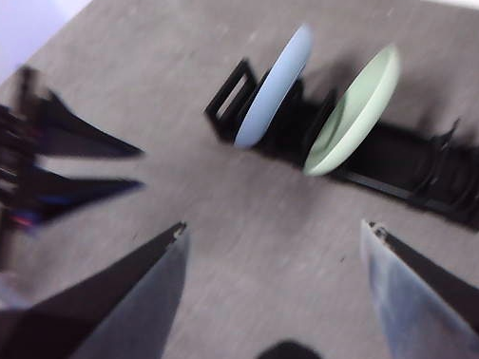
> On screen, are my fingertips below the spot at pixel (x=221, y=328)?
no
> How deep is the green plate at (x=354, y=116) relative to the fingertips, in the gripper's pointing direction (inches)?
14.9
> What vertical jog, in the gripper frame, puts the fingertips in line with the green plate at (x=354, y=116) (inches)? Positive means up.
-2.8
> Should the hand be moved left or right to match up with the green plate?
right
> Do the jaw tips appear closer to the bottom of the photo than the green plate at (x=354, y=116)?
yes
